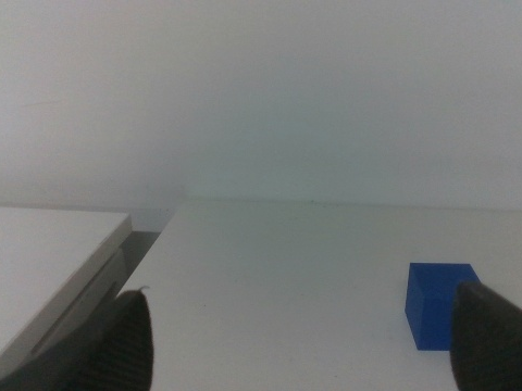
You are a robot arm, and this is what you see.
[INFO] the blue cube seen at [435, 278] ahead of fingertips along the gripper's pointing direction (metres): 0.251
[INFO] L/R of the blue cube seen at [435, 278] w.r.t. gripper: right
